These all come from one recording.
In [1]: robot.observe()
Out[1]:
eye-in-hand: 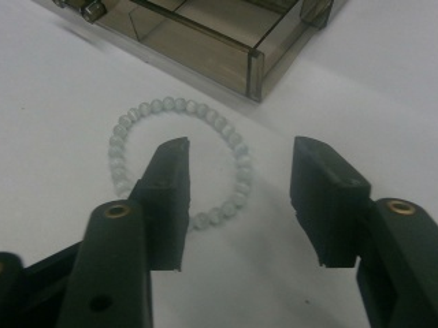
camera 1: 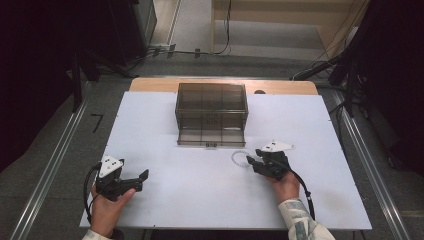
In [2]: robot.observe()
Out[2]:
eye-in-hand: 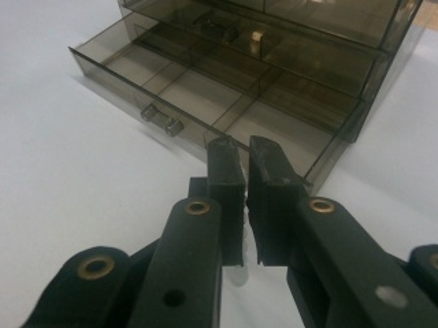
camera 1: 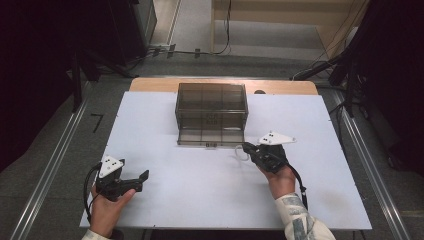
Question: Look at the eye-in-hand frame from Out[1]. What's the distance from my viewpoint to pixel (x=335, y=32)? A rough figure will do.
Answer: It's roughly 17 cm from the lens.

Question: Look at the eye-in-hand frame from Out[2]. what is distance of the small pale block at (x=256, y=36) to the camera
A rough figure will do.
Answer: It's 20 cm away.

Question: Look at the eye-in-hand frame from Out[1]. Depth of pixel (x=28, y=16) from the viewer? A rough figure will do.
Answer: Depth: 18 cm.

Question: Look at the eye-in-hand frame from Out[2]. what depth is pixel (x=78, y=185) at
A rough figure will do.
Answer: It's 20 cm away.

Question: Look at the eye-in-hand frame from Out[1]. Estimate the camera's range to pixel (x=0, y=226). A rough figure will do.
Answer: It's about 12 cm away.

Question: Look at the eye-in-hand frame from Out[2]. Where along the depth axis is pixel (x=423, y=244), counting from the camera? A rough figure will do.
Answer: 17 cm, roughly.

